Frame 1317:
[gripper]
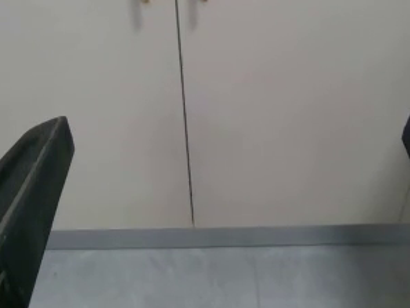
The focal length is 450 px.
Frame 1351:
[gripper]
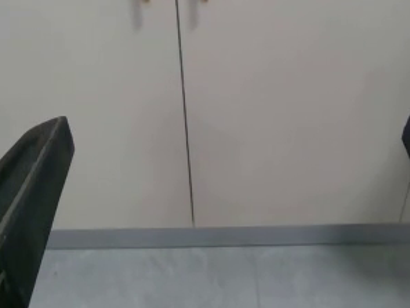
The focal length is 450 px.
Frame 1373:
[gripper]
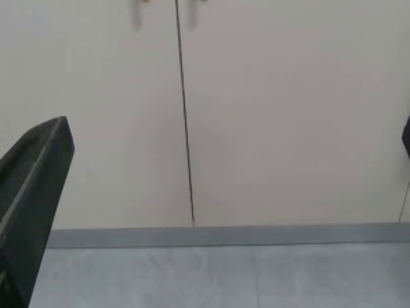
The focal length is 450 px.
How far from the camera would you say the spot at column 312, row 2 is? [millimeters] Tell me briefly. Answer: Maybe 635 mm.
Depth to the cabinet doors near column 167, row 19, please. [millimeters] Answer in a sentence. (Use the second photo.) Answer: It's roughly 646 mm from the lens.
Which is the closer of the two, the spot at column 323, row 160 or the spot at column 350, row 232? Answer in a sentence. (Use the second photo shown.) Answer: That would be the spot at column 323, row 160.
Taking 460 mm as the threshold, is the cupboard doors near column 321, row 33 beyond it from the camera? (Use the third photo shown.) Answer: Yes.
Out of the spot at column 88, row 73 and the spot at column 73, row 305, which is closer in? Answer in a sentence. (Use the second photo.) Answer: The spot at column 88, row 73 is closer to the camera.
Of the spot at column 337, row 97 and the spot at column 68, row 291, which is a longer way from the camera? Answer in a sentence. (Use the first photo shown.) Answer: The more distant is the spot at column 68, row 291.
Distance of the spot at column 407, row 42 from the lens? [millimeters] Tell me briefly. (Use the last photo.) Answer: Maybe 673 mm.
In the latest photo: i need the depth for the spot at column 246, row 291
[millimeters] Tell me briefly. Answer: 908 mm, roughly.
